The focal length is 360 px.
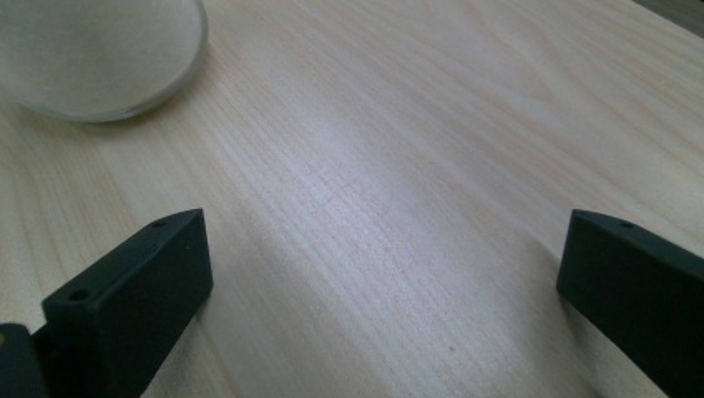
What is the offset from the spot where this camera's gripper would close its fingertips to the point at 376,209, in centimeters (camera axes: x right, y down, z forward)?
(0.2, -0.2, 4.1)

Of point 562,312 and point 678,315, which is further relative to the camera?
point 562,312

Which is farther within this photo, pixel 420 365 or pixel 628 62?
pixel 628 62

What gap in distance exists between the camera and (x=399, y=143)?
0.171 metres

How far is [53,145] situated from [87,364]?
0.147 m

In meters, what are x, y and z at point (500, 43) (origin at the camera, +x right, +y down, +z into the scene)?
(0.087, -0.090, 0.208)

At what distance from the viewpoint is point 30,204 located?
149 millimetres

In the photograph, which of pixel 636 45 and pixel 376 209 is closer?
pixel 376 209

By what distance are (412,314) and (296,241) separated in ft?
0.173

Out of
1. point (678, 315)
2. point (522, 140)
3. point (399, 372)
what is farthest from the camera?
point (522, 140)

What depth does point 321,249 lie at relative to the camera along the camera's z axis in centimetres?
14.4

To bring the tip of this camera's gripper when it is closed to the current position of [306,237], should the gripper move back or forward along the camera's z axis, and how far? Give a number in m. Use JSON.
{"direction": "forward", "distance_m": 0.033}

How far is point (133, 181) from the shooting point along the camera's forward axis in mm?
156

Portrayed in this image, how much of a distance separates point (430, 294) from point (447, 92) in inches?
4.23

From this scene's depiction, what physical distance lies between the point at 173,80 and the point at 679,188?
24.0cm

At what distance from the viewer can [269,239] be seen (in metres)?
0.145

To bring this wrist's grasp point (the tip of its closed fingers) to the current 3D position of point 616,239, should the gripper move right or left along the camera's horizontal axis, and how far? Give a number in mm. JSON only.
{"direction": "right", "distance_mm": 52}

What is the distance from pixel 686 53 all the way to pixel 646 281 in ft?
0.698

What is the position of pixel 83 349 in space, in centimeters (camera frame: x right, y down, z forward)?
(-4.5, 2.5, 6.0)

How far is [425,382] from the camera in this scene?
12.1 cm

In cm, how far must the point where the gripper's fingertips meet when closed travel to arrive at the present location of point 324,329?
4.7

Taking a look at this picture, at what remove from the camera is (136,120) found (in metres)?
0.173

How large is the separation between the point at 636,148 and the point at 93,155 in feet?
0.837

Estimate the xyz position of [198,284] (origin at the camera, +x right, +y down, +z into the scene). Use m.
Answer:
(-0.040, 0.023, 0.095)

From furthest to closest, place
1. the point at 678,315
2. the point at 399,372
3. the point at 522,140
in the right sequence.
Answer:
1. the point at 522,140
2. the point at 399,372
3. the point at 678,315

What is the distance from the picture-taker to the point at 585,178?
164 mm

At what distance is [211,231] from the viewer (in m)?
0.146
